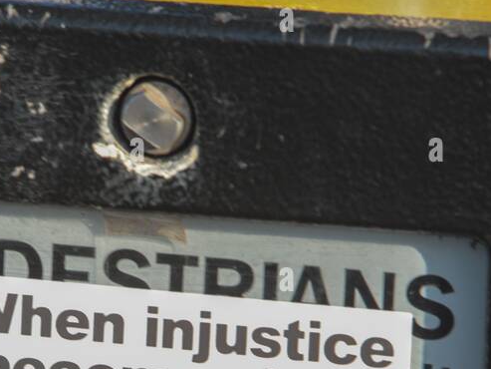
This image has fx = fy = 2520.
Input: What's the depth of the screw on black box at x=154, y=118 in this frame? Report lengths in metres.
Output: 0.408 meters
Input: How far would I have to move to get from the screw on black box at x=154, y=118 to the point at x=387, y=153 in a straight line? Report lengths in metres.
Output: 0.038 meters
Input: What depth would a depth sensor at the camera report for the point at x=6, y=89? Report lengths in metres.
Output: 0.412 meters
Input: How far does the point at x=26, y=127 sit from the point at x=6, y=89? Report lengths in metres.
Output: 0.007 meters
